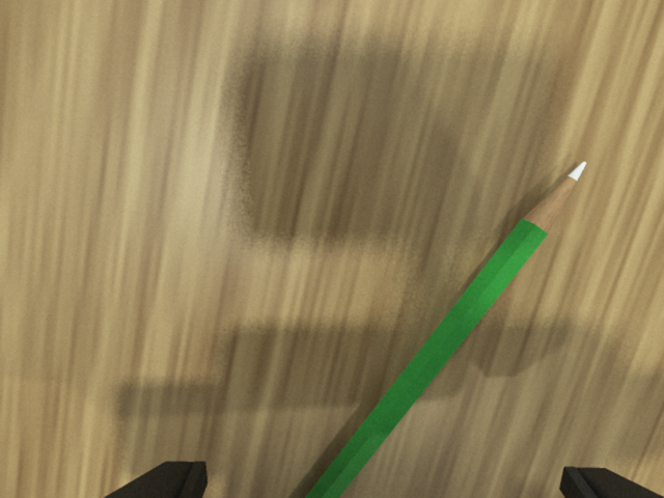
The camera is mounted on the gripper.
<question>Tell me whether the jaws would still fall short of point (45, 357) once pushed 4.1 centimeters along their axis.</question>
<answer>No.</answer>
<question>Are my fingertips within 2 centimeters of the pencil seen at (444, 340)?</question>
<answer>No.</answer>
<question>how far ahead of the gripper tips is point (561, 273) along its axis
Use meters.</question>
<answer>About 0.03 meters, forward only.</answer>
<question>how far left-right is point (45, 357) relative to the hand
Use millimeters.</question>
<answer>Something like 79 millimeters left.</answer>
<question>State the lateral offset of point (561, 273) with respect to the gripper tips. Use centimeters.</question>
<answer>5 centimeters right to line up with point (561, 273).</answer>
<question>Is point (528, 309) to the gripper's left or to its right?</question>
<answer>Pretty sure it's right.</answer>
